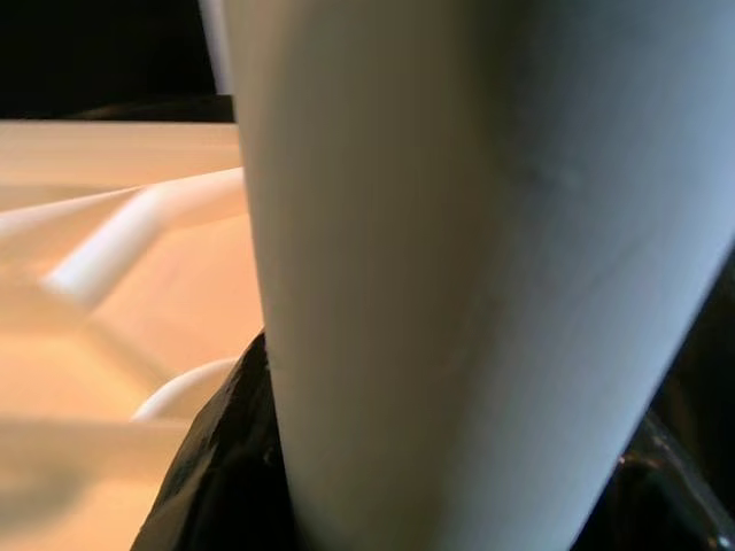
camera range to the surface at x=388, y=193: 4.5 cm
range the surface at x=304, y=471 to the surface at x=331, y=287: 2.4 cm
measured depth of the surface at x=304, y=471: 5.8 cm
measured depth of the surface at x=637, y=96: 4.1 cm
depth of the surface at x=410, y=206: 4.5 cm
